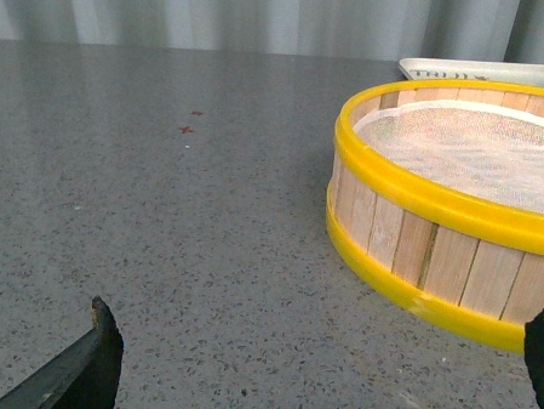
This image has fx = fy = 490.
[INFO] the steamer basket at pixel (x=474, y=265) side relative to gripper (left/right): right
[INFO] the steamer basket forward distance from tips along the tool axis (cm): 9.4
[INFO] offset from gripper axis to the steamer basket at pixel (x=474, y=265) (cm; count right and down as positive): (7.6, 4.4)
